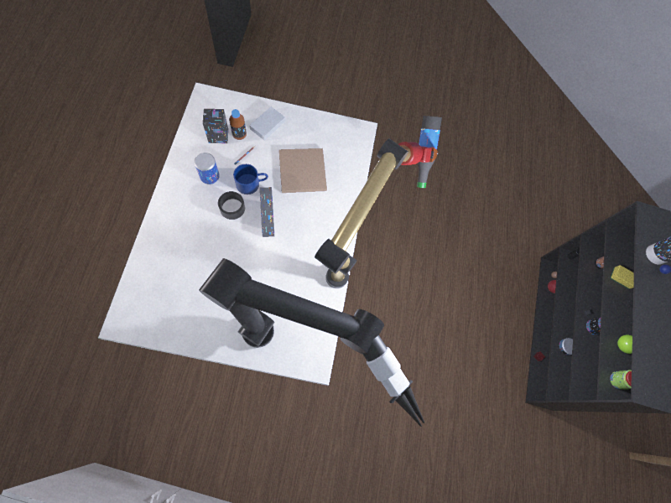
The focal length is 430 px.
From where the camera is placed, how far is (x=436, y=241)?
2591 mm

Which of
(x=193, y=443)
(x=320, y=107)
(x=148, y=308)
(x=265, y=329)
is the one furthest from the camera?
(x=320, y=107)

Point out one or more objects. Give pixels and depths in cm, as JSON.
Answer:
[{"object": "bottle", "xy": [237, 125], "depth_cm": 161.3}, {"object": "can", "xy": [206, 168], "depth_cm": 152.3}, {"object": "box", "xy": [267, 212], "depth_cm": 156.4}, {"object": "mug", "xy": [247, 177], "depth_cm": 164.5}]

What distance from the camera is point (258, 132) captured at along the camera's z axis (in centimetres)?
168.9

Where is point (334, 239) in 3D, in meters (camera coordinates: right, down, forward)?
(-0.003, -0.030, 1.068)

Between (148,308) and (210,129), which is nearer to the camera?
(148,308)

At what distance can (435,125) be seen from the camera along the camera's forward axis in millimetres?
1375

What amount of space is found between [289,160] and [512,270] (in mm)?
1610

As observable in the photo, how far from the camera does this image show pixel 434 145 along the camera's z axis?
4.589 ft

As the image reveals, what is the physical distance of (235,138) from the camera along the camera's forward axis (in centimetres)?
169.9

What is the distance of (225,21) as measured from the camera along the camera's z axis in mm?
2521

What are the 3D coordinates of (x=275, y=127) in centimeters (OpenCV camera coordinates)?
(-24.0, -49.7, 171.1)

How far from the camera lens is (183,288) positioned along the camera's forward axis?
1.481 meters

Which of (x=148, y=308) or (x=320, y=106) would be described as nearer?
(x=148, y=308)

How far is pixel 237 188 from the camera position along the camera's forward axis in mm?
1604

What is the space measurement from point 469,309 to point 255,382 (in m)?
1.258

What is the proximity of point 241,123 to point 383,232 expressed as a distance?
1.210 metres

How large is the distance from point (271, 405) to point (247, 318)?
47.44 inches
